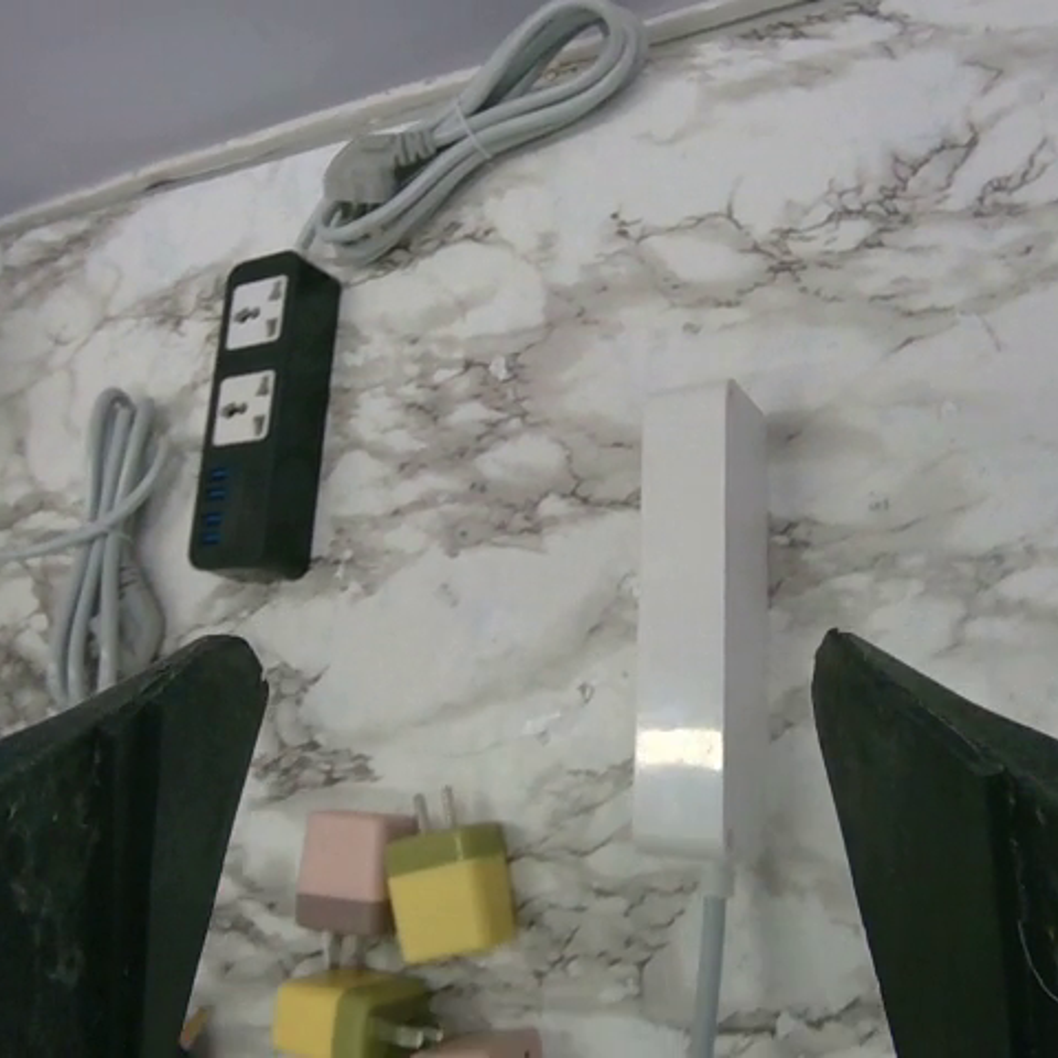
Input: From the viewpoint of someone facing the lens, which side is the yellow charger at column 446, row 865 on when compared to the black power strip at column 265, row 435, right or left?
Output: left
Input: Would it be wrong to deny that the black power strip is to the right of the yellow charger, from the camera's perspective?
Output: no
